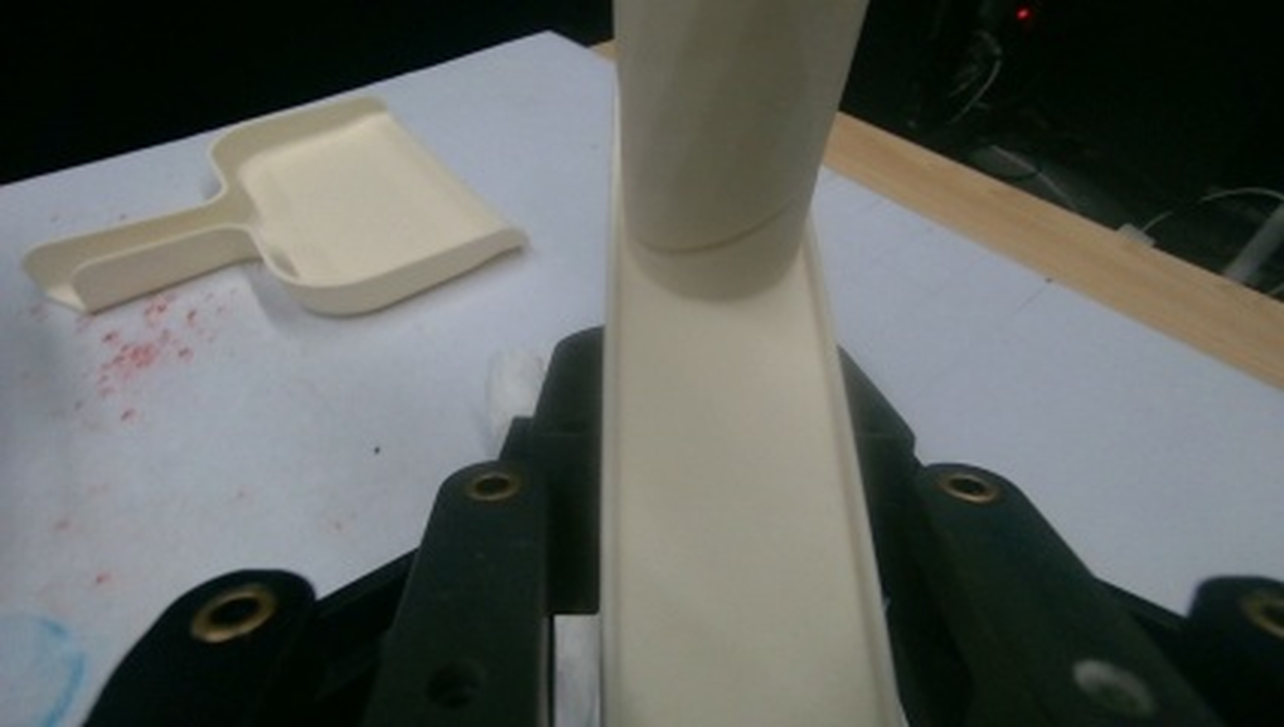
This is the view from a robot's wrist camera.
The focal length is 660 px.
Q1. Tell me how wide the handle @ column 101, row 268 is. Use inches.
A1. 1 inch

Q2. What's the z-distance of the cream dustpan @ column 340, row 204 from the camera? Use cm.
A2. 34 centimeters

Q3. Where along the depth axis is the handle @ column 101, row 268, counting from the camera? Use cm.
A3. 27 centimeters

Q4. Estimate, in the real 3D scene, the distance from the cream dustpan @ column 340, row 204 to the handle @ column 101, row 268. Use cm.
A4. 10 centimeters

